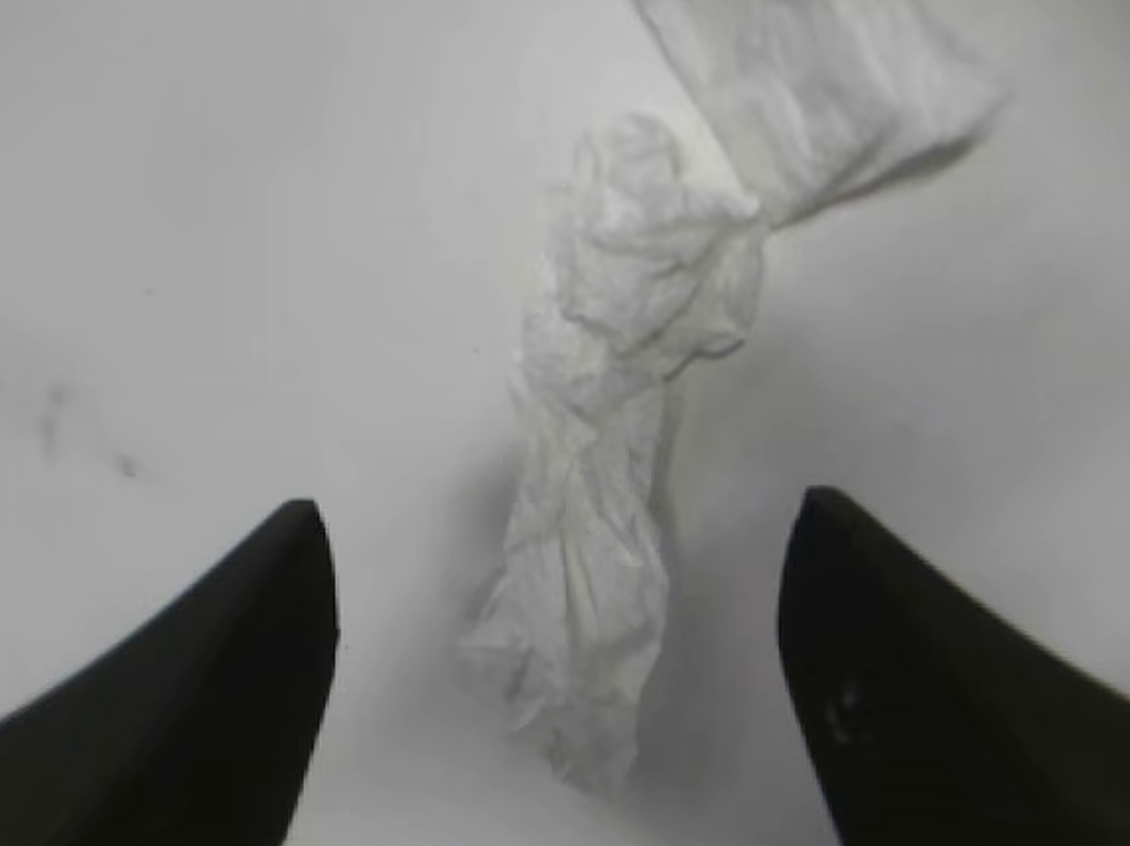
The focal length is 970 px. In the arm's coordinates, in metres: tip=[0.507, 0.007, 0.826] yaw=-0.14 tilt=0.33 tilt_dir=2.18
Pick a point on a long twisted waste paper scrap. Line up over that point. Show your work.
Long twisted waste paper scrap: pixel (614, 468)
Spot straight below the gripper: (607, 490)
Offset right in the image: about 0.001 m
Offset up in the image: about 0.003 m
Image right, in the arm's axes = (cos(yaw), sin(yaw)) = (cos(-0.14), sin(-0.14)) = (0.990, -0.140)
Image up, in the arm's axes = (-sin(yaw), cos(yaw)) = (0.140, 0.990)
Move = offset right * image right + offset up * image up = 0.001 * (0.990, -0.140) + 0.003 * (0.140, 0.990) = (0.001, 0.003) m
Target = tip + move = (0.507, 0.007) + (0.001, 0.003) = (0.508, 0.010) m
Distance to move = sqrt(0.001^2 + 0.003^2) = 0.003 m
Lined up before the move (within 0.02 m)? 0.003 < 0.02, so yes
